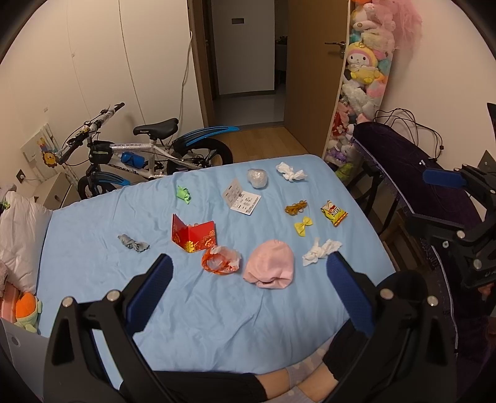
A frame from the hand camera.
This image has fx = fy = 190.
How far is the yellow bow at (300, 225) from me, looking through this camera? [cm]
54.6 cm or so.
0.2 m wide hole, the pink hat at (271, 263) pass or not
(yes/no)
Yes
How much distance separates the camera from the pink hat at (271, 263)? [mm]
The camera is 424 mm from the pink hat at (271, 263).
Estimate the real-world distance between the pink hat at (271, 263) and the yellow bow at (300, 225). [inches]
6.8 in
